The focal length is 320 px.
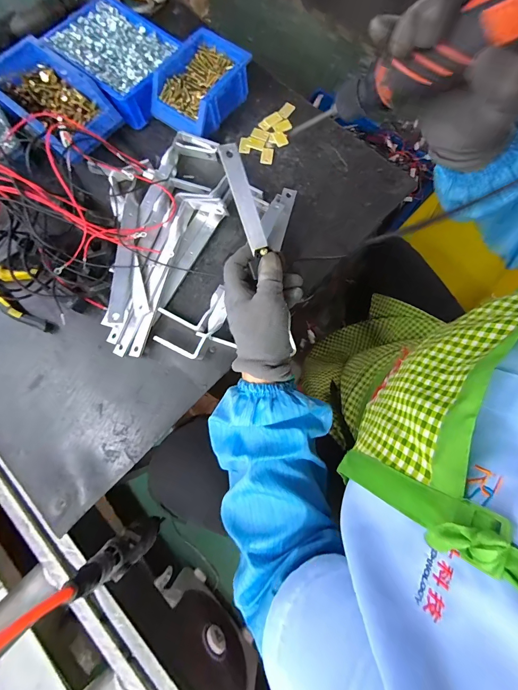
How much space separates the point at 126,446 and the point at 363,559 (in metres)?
0.324

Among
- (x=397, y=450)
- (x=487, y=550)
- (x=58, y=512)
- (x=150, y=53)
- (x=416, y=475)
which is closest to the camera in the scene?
(x=487, y=550)

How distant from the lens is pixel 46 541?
17.50 inches

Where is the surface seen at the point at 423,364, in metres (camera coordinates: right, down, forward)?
(0.145, 0.015, 0.271)

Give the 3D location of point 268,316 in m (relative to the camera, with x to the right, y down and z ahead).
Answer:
(0.011, -0.031, 0.307)

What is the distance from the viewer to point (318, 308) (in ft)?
3.435

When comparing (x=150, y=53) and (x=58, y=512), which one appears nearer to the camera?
(x=58, y=512)

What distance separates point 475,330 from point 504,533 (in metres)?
0.152

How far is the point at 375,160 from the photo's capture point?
481 mm

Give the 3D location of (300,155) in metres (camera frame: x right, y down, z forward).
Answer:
(0.072, -0.322, 0.492)

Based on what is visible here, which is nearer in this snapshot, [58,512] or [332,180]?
[58,512]

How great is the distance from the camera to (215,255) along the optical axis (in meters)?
0.478

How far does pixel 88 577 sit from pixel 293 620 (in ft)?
0.660

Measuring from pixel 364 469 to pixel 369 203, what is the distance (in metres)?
0.406

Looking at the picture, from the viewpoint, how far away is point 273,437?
1.039ft

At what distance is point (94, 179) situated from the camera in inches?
20.06

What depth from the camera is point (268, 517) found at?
12.41 inches

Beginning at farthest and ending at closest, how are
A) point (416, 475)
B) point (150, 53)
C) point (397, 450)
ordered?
1. point (150, 53)
2. point (397, 450)
3. point (416, 475)

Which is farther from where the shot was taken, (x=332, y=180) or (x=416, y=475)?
(x=332, y=180)

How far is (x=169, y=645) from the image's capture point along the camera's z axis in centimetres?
44.7

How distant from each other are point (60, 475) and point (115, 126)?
0.523 metres

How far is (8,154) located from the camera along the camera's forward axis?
1.544 ft

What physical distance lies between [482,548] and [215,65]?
661 mm
